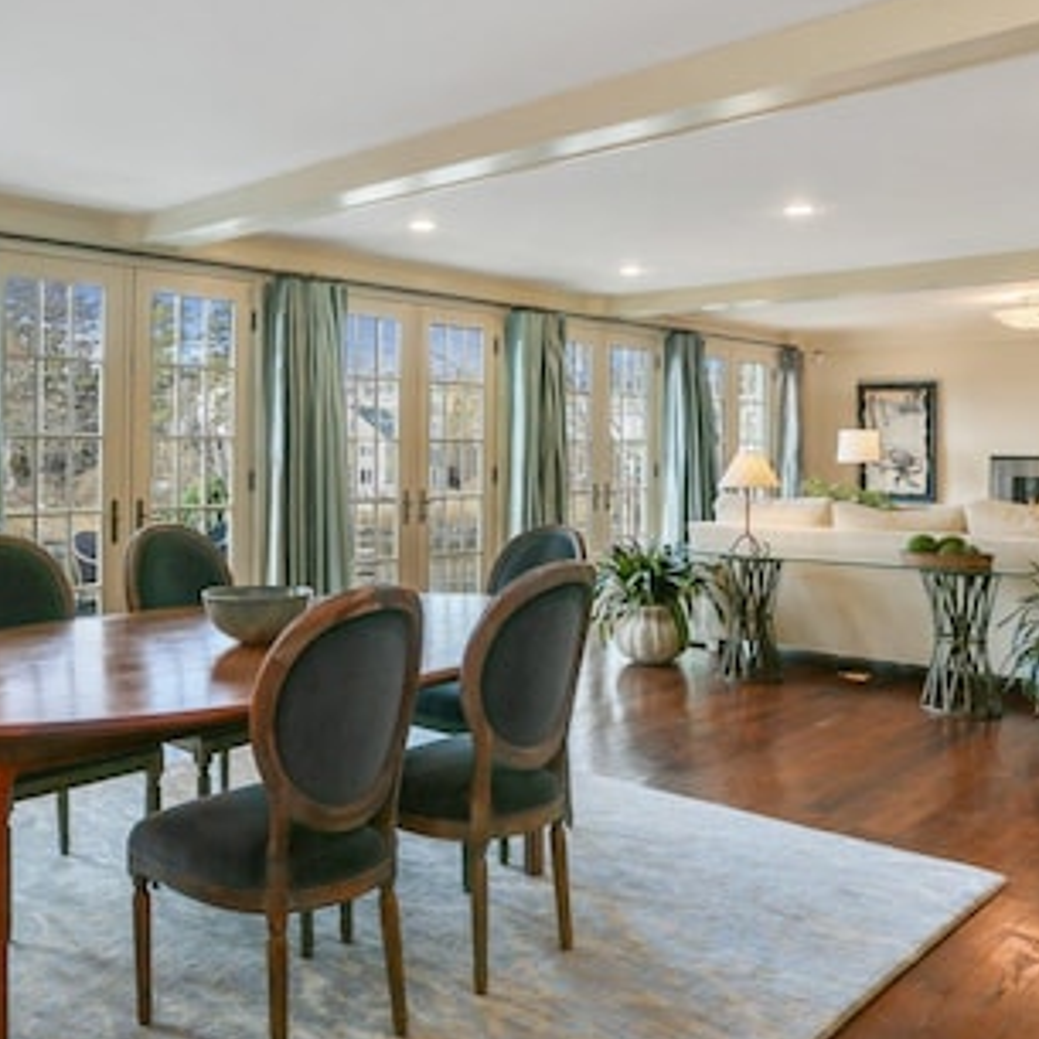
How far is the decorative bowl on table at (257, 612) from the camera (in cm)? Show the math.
Opposite edges: (201, 597), (313, 597)
Physical size: about 30.3 cm
Size in the image = 313 - 201 = 112 px
Focal length: about 1090 px
Depth = focal length * physical size / size in the image = 1090 * 30.3 / 112 = 294.9 cm
